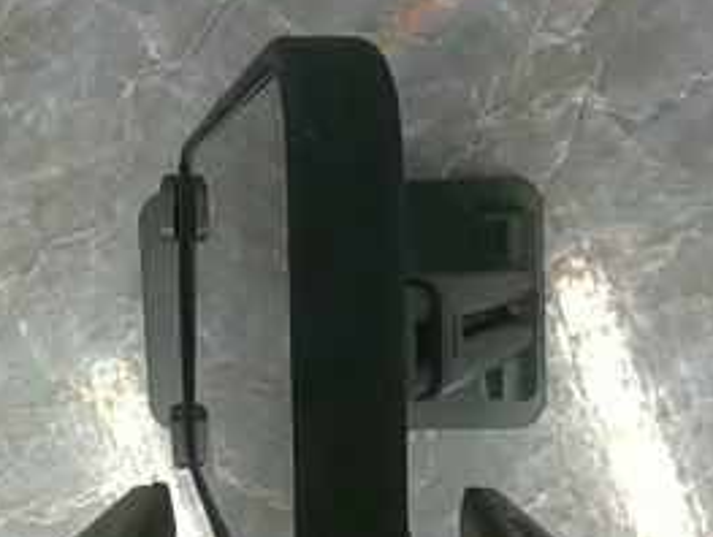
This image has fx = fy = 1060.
How far does the camera sit from the spot at pixel x=521, y=391?
28.7cm
How far does the camera sit from the spot at pixel x=505, y=318?
26.8cm
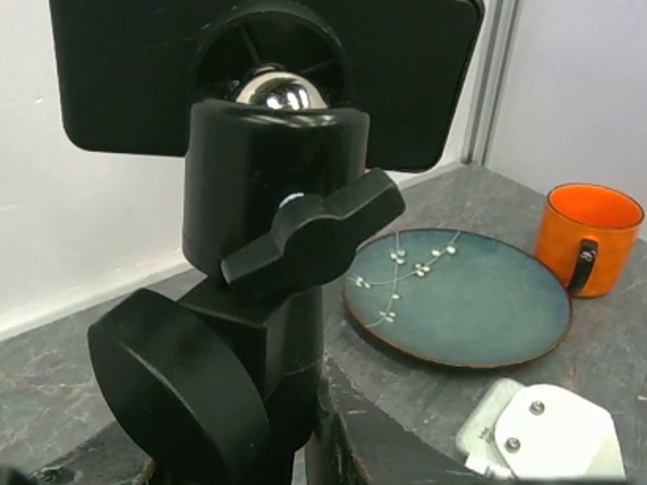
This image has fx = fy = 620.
How far does the camera sit from the spot at pixel x=79, y=251?
59.2cm
How far does the camera sit from the spot at pixel x=280, y=477?
10.7cm
